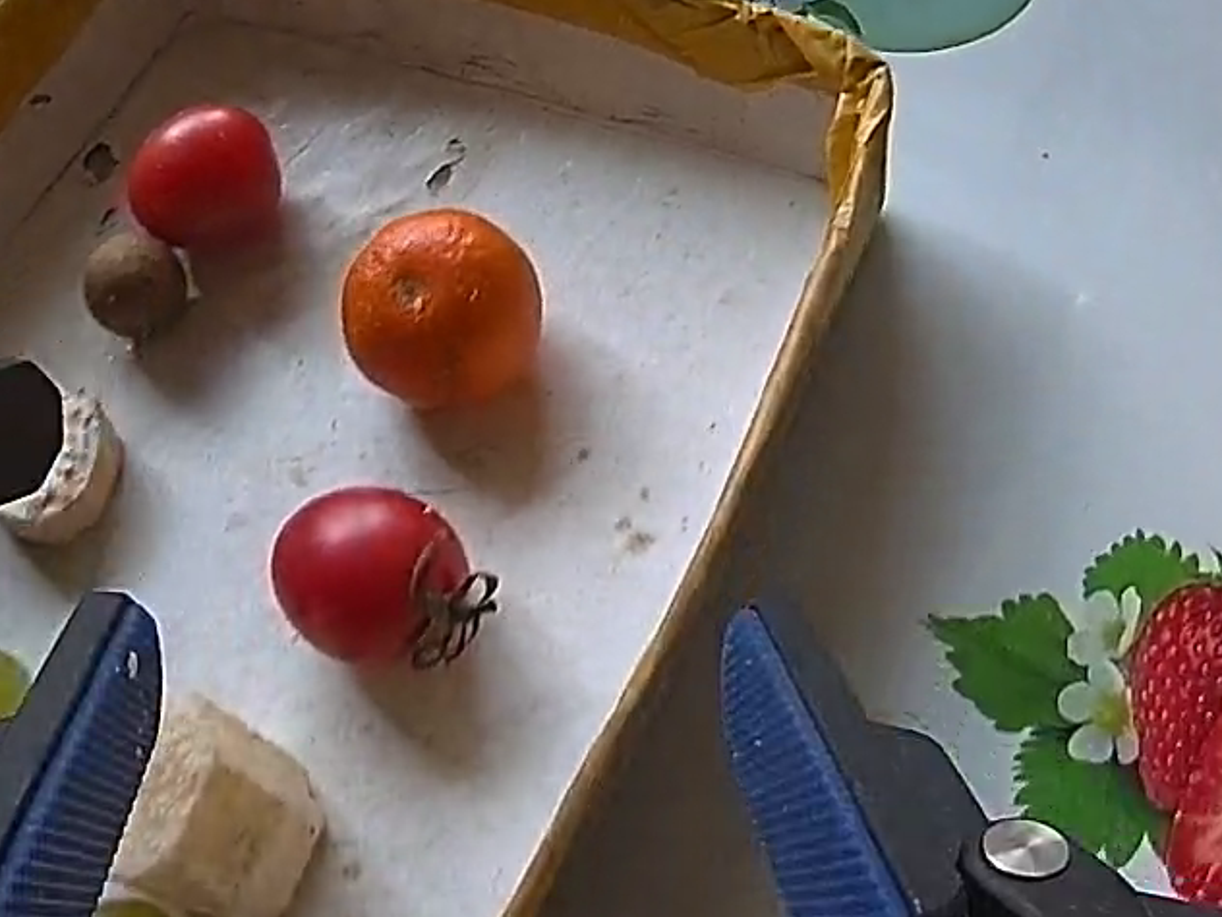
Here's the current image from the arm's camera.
Question: Where would you grab the beige chunk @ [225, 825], its right or left side, to pull it in toward the middle of the image?
Answer: right

Question: Measuring how far the beige chunk is from the round orange @ [439, 300], with the tape's end hooked on the round orange @ [439, 300], which way does the tape run across the photo: left or right?
Answer: left

